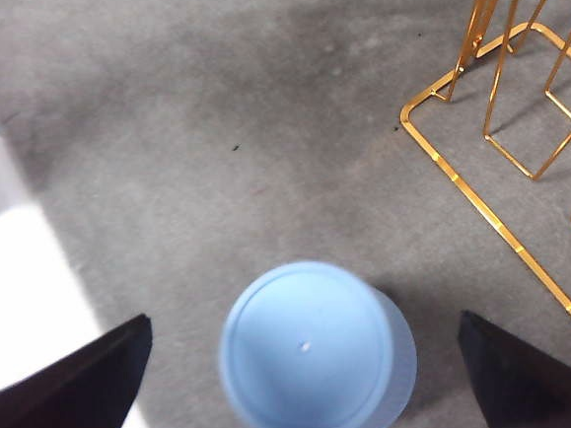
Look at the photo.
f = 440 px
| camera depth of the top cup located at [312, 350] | 0.18 m |
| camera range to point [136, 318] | 0.12 m |
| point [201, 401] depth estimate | 0.29 m |
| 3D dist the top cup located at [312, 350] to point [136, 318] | 0.08 m |
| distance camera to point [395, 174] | 0.31 m |
